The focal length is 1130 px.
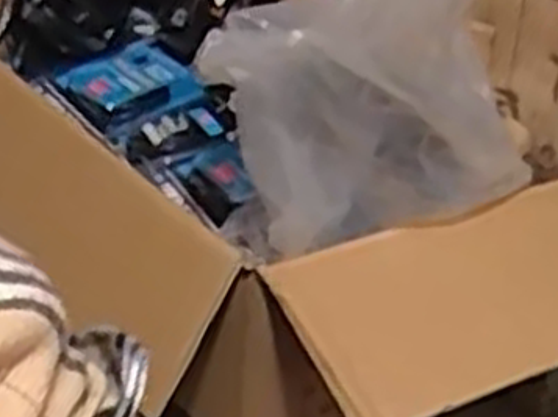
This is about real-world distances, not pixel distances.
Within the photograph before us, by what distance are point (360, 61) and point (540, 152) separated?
28.9 centimetres

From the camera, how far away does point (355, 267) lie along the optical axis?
70.6cm

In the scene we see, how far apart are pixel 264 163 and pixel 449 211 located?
0.148 metres

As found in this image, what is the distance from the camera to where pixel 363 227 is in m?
0.737

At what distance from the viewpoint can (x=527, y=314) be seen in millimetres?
681

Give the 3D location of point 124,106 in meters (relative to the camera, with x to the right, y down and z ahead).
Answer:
(-0.120, -0.079, 0.895)

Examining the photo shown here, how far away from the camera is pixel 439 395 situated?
64.9 cm

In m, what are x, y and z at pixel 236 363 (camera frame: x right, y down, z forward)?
(-0.027, 0.100, 0.731)

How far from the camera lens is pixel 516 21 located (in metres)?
0.797

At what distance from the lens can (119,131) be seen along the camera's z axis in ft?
2.911

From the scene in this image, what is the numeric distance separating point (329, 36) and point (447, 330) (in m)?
0.197

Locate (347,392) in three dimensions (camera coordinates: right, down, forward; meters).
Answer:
(0.040, 0.106, 0.648)

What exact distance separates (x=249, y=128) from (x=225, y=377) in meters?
0.178

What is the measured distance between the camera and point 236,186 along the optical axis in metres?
0.821

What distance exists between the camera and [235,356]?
2.393 feet

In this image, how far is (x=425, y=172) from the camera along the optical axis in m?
0.718

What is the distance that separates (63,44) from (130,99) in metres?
0.065
